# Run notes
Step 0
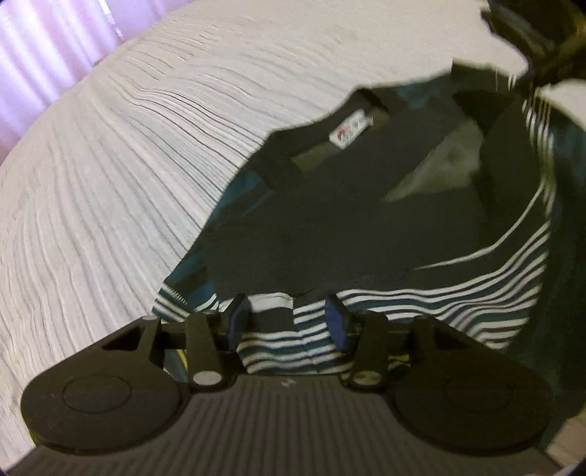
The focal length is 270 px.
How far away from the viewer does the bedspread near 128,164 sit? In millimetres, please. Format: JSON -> {"estimate_mm": 265}
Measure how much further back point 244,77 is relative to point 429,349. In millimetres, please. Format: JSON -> {"estimate_mm": 230}
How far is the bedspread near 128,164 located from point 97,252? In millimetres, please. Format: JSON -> {"estimate_mm": 109}
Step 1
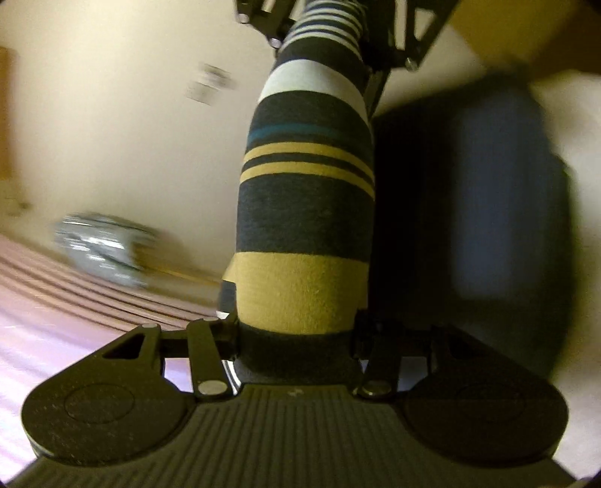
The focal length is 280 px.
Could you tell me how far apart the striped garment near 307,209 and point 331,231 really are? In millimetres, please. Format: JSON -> {"estimate_mm": 12}
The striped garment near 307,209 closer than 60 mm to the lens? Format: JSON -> {"estimate": false}
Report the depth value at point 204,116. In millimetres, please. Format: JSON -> {"estimate_mm": 1060}
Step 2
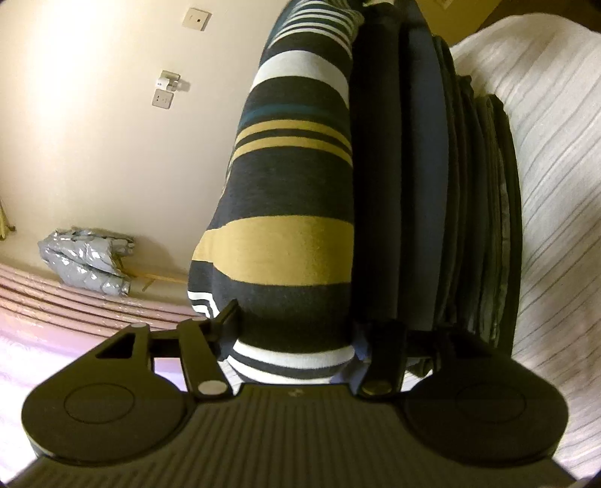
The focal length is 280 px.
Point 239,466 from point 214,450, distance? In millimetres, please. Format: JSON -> {"estimate_mm": 6}
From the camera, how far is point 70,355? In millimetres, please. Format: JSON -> {"estimate_mm": 1168}
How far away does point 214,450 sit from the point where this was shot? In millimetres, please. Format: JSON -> {"estimate_mm": 42}
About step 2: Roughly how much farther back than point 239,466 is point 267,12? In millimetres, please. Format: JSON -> {"estimate_mm": 739}
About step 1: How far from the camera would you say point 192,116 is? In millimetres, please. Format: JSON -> {"estimate_mm": 1049}
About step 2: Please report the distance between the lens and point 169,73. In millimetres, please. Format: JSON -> {"estimate_mm": 894}
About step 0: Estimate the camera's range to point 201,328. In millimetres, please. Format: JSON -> {"estimate_mm": 89}
